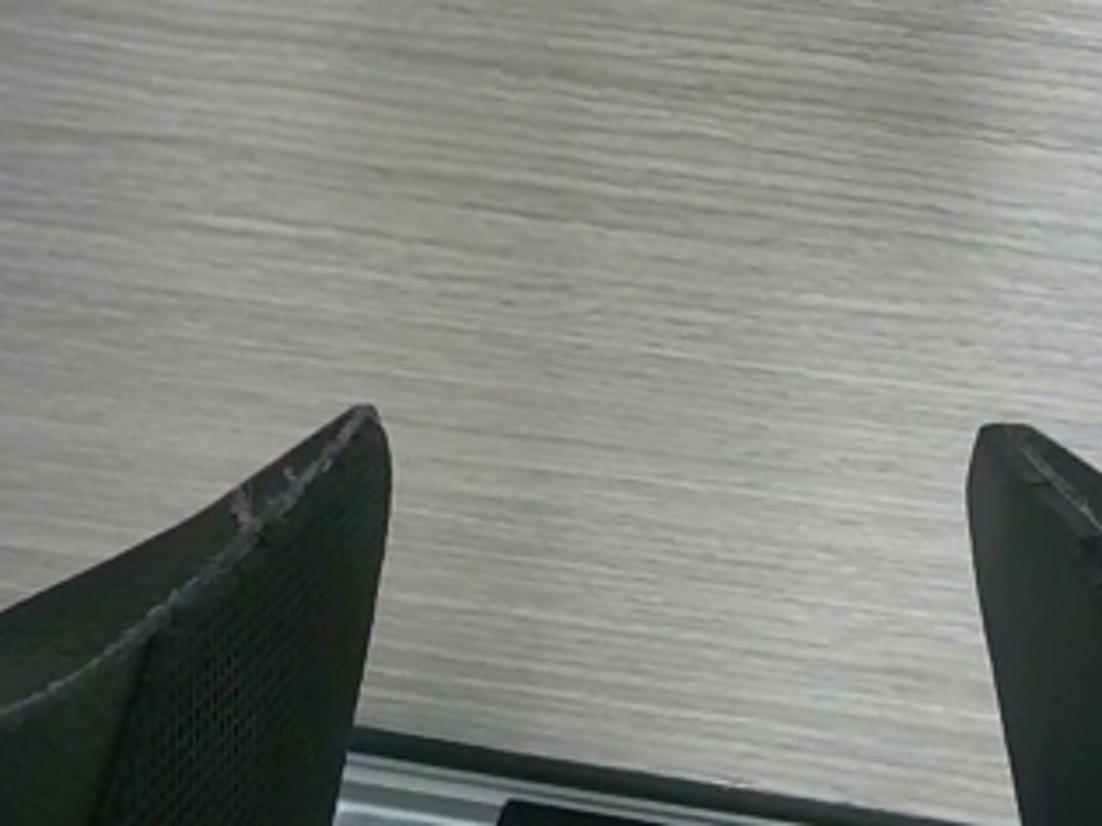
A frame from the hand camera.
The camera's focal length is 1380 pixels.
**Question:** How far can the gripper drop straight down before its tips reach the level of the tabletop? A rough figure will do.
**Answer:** ~6 inches

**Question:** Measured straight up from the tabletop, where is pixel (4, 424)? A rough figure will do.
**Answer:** ~0 inches

